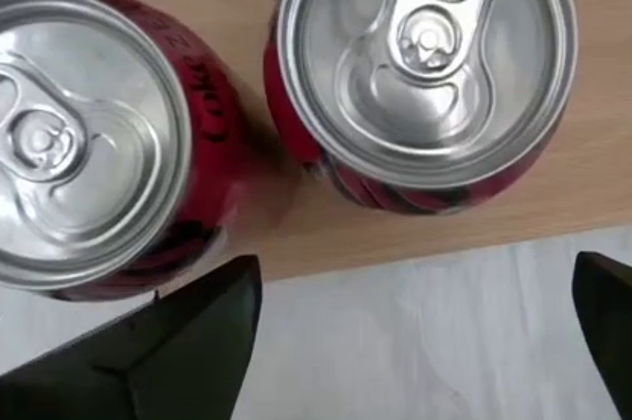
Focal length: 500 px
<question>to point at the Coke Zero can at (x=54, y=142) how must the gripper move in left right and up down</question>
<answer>left 6.8 cm / up 3.5 cm</answer>
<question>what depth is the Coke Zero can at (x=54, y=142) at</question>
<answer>8.9 cm</answer>
